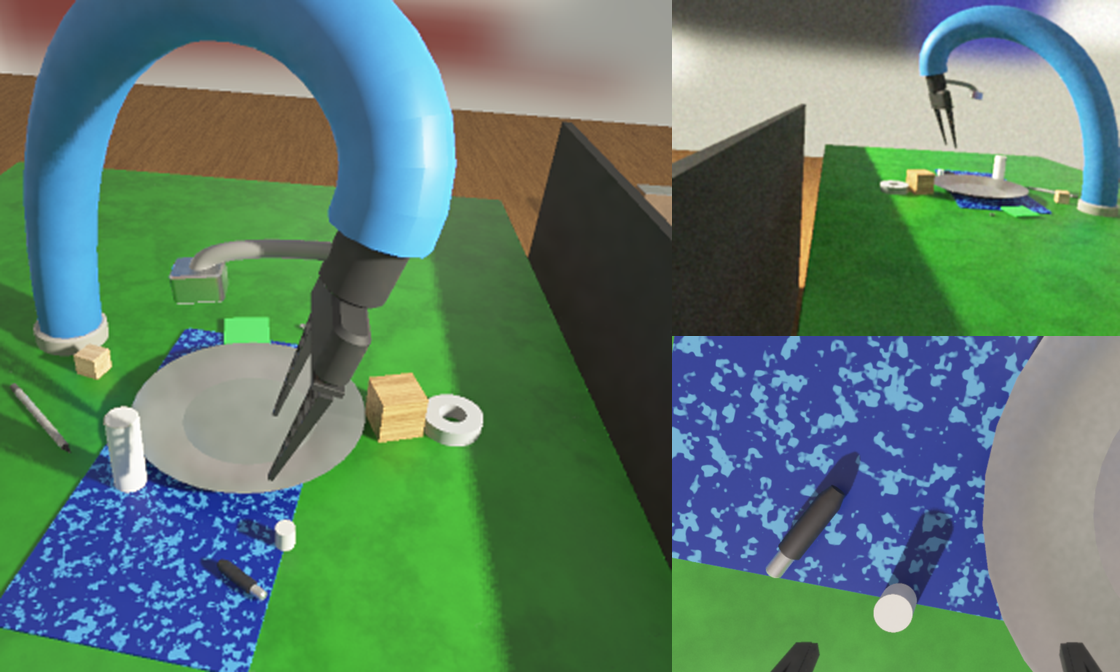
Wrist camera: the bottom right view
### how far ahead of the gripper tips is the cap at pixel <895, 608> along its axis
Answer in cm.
7.0 cm along the approach axis.

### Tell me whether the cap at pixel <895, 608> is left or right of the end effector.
From what I can see, left.

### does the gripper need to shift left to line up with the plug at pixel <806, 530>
yes

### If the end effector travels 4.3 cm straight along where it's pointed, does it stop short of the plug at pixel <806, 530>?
yes

